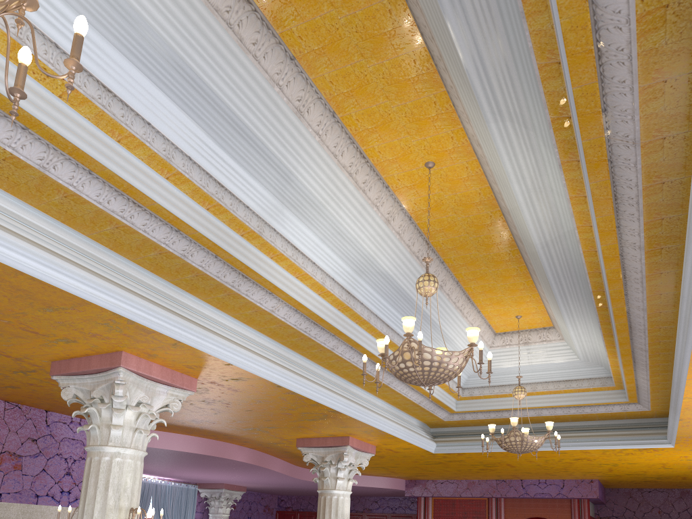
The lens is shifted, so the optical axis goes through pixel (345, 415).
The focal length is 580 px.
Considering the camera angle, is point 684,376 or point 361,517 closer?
point 684,376

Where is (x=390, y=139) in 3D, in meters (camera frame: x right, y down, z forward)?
(0.38, -2.35, 4.94)

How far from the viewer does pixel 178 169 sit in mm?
4141

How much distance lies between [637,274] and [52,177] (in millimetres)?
4428

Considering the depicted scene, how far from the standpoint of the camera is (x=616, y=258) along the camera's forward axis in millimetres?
4660

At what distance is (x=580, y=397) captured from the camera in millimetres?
9454

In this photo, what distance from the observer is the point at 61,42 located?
130 inches

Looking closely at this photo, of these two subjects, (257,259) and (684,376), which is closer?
(257,259)

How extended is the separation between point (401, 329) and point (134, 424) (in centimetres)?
361

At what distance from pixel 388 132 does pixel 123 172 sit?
7.28 feet

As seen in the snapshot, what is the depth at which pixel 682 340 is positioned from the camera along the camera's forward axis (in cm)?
477

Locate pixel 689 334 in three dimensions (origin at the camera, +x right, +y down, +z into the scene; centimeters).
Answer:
(267, -63, 449)

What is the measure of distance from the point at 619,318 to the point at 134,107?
4761mm

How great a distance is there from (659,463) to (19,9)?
1183 cm

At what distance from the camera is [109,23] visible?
3.35 meters

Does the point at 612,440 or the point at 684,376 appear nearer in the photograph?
the point at 684,376

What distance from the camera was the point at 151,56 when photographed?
3572 millimetres

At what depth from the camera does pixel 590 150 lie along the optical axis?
3408 millimetres

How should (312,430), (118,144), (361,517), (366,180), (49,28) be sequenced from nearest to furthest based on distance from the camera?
1. (49,28)
2. (118,144)
3. (366,180)
4. (312,430)
5. (361,517)

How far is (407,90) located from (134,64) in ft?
6.46

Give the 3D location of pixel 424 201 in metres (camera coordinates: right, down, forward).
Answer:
(0.78, -2.15, 5.82)

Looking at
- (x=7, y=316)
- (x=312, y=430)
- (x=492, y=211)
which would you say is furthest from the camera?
(x=312, y=430)

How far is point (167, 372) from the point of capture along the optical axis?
6.05 metres
